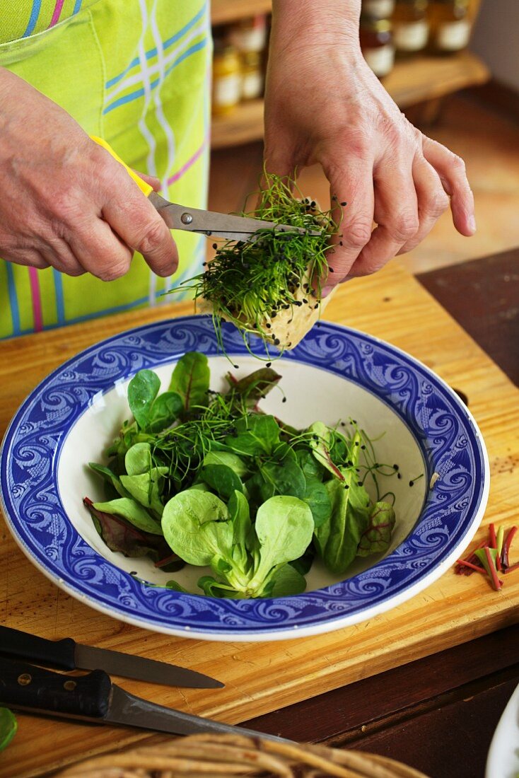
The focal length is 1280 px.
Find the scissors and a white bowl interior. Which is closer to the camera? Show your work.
Scissors: at (202, 216), depth ~ 69.6 cm
White bowl interior: at (297, 412), depth ~ 79.4 cm
Depths: 69.6 < 79.4
Answer: scissors
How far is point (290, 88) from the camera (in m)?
0.766
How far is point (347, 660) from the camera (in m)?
0.652
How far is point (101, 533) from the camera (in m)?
0.692
